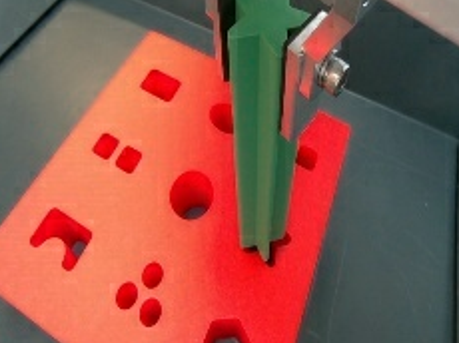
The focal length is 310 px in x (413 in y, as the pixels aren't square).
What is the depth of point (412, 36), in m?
0.319
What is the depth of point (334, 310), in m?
0.277
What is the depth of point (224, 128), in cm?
32.5
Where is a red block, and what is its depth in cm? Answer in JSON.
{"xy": [124, 250], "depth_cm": 23.8}
